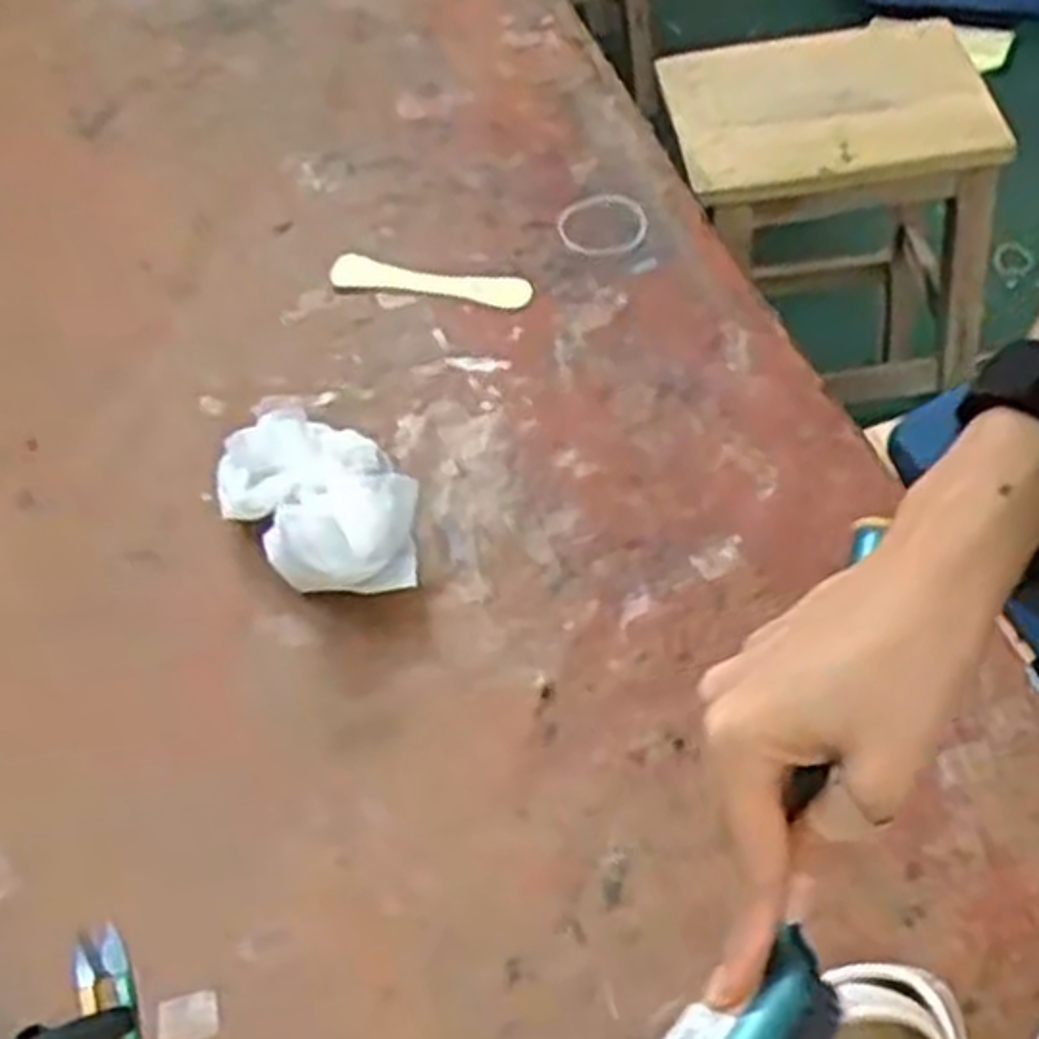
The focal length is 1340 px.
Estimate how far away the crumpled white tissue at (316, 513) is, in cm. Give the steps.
Endpoints: (216, 500), (418, 500)
True size ~ 11.6 cm
Size in pixels = 418 - 216 = 202 px
Distance from the camera = focal length * true size / size in pixels = 1340 * 11.6 / 202 = 77.0 cm
